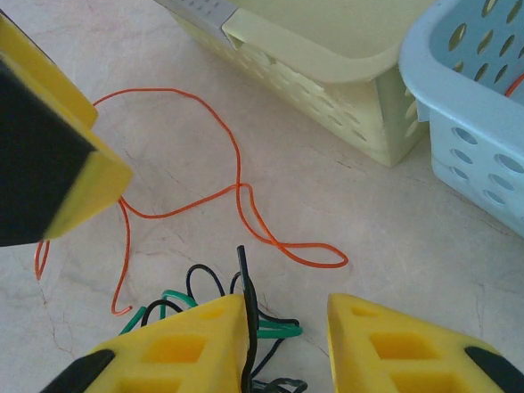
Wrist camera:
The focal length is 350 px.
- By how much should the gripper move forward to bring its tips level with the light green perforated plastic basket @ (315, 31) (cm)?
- That'd be 17.2 cm.
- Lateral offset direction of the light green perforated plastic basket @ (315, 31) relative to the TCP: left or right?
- Right!
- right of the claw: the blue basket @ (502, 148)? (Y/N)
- Y
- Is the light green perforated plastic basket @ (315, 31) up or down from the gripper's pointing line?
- Go up.
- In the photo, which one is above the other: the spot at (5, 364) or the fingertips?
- The fingertips appear above the spot at (5, 364) in the photo.
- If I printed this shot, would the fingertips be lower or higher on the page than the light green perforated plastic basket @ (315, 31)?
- In the shot, the fingertips appear lower than the light green perforated plastic basket @ (315, 31).
